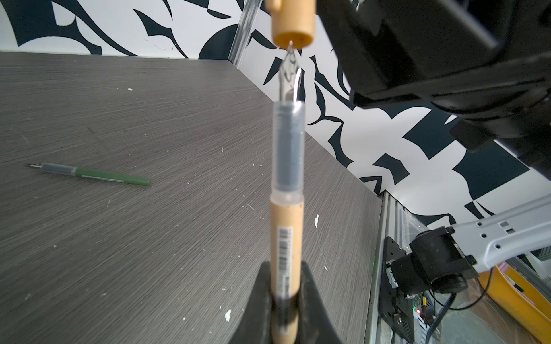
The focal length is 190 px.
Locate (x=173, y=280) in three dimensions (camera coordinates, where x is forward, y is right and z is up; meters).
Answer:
(0.230, -0.132, -0.130)

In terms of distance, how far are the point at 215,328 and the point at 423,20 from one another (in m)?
0.299

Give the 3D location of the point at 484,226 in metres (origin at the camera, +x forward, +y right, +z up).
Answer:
(0.305, 0.321, -0.093)

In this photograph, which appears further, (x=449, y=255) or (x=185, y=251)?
(x=449, y=255)

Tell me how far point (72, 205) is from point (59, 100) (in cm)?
18.6

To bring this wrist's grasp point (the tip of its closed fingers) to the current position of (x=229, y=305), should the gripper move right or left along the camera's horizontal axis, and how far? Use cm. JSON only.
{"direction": "left", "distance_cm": 6.6}

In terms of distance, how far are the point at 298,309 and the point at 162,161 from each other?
33.4cm

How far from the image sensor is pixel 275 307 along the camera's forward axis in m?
0.066

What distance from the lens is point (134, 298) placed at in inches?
8.06

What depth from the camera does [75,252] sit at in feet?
0.669

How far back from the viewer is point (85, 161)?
0.865 feet

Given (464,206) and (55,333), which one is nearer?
(55,333)

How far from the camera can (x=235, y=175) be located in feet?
1.250

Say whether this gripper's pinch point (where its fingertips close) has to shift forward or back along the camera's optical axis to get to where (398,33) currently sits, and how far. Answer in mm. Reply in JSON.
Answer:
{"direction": "back", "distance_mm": 27}

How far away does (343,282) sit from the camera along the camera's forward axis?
13.71 inches

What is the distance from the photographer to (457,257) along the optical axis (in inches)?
12.26

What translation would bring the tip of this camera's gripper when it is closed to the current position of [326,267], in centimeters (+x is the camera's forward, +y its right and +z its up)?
(25.7, 8.0, -12.6)

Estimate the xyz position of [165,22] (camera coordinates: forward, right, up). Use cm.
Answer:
(49.9, -30.5, 34.4)

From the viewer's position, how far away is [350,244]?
42.1 centimetres

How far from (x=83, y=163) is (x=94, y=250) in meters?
0.120

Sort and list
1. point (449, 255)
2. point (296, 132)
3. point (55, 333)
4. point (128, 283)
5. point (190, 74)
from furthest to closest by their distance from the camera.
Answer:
point (190, 74), point (449, 255), point (128, 283), point (55, 333), point (296, 132)

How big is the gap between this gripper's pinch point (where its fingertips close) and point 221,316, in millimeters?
197

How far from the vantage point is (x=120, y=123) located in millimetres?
327

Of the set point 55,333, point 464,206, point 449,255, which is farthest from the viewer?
point 464,206

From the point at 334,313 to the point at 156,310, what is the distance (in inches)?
9.85

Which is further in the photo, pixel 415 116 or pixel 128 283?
pixel 415 116
